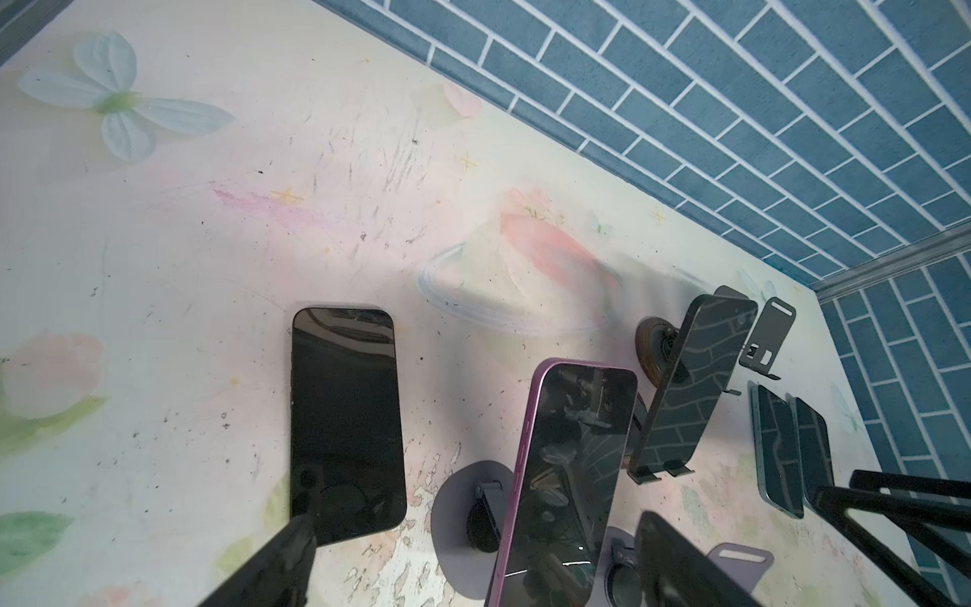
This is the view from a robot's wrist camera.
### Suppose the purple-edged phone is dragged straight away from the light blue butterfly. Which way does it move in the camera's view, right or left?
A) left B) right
B)

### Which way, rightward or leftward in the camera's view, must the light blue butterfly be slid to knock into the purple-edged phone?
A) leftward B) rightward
B)

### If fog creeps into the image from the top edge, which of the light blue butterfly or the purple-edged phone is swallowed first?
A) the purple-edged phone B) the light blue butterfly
B)

